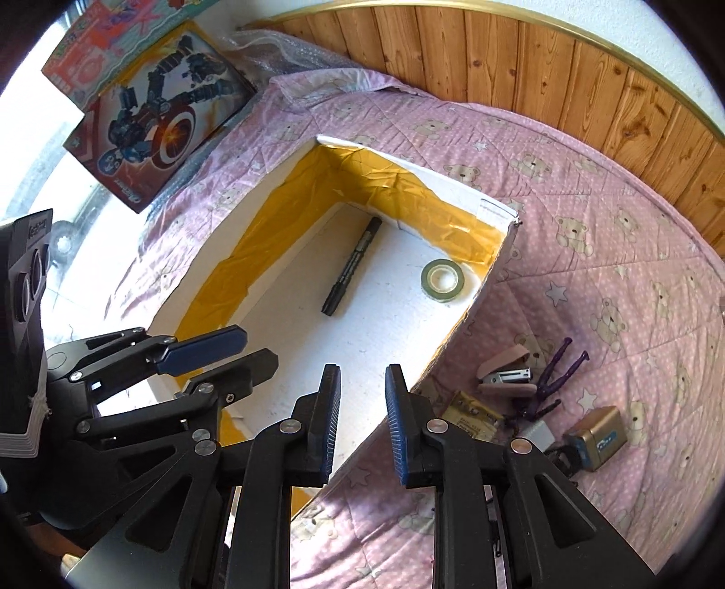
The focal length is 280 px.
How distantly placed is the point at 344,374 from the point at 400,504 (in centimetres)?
15.5

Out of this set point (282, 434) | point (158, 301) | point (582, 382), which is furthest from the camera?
point (158, 301)

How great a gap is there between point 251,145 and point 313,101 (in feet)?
0.552

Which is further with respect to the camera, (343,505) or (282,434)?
(343,505)

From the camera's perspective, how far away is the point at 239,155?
19.19 inches

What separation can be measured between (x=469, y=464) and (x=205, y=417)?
0.320 feet

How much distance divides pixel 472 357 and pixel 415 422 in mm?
214

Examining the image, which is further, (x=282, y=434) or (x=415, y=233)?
(x=415, y=233)

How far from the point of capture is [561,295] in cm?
26.7

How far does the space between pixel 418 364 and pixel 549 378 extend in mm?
143

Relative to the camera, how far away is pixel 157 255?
45.4cm

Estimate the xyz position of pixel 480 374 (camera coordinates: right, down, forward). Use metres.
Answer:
(0.117, 0.071, 0.247)

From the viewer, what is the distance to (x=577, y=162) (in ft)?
1.069

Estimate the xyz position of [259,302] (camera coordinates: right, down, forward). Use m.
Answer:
(-0.129, 0.002, 0.346)

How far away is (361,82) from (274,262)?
1.517 ft

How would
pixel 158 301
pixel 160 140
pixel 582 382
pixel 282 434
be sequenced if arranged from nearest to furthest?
pixel 282 434 → pixel 582 382 → pixel 158 301 → pixel 160 140

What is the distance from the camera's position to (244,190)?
455 mm

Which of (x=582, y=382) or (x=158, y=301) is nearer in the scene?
(x=582, y=382)

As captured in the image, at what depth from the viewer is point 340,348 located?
30.4 cm

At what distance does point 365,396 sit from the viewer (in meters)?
0.280

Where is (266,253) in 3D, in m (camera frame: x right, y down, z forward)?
(-0.111, -0.057, 0.321)

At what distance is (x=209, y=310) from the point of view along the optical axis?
0.959 feet

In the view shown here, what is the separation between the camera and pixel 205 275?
10.46 inches
